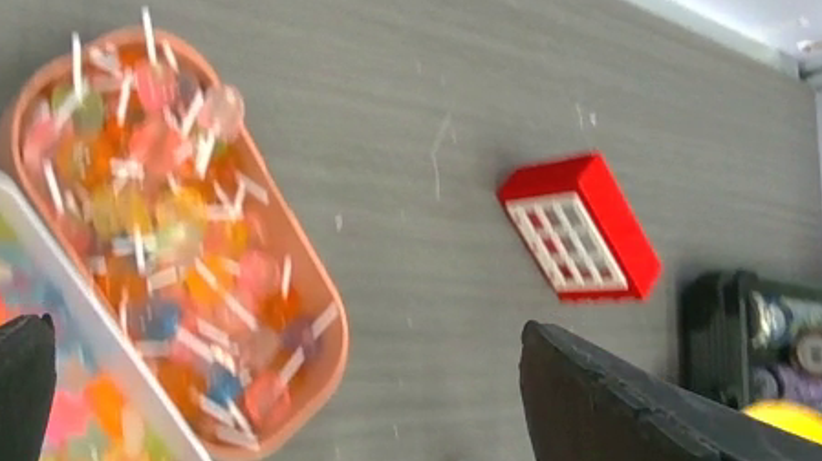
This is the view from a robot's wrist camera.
Need the left-right offset of the small red box located at (x=564, y=203) wrt the fingertips. Tell me briefly. From here, 16.7 cm right.
By how much should the gripper move forward to bring its tips level with the small red box located at (x=564, y=203)? Tell me briefly. 24.6 cm.
